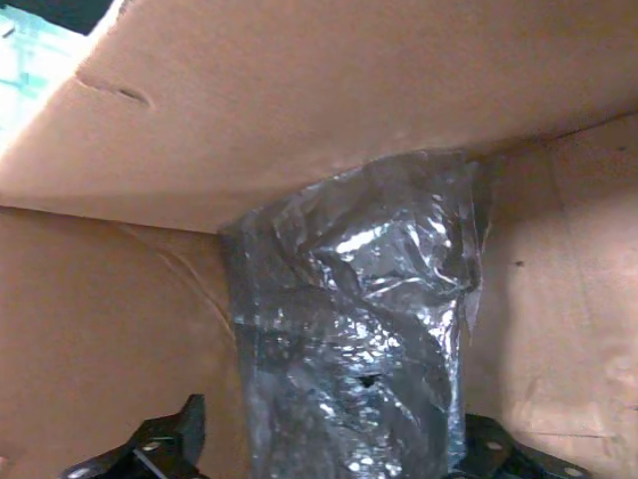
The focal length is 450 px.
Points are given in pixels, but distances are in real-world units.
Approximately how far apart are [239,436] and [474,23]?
0.235 metres

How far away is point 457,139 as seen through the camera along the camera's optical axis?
17.7cm

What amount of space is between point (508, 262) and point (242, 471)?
7.22 inches

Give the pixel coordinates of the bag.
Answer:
[360, 351]

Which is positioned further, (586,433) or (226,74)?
(586,433)

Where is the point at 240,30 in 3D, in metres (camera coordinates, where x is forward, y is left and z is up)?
(0.105, 0.019, 0.050)

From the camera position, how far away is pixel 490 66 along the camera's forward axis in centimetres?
13.1

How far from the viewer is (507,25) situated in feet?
0.373

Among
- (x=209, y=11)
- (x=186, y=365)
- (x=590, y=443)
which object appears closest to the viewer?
(x=209, y=11)

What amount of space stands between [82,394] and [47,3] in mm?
345

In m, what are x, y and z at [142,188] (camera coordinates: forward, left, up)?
(0.193, 0.077, 0.022)

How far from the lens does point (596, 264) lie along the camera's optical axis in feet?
0.565

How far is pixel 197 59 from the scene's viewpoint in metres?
0.114

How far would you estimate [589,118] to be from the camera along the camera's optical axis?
0.558ft

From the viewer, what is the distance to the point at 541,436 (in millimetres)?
178

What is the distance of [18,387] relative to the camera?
6.94 inches

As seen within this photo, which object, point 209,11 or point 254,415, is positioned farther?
point 254,415

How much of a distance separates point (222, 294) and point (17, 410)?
119 mm
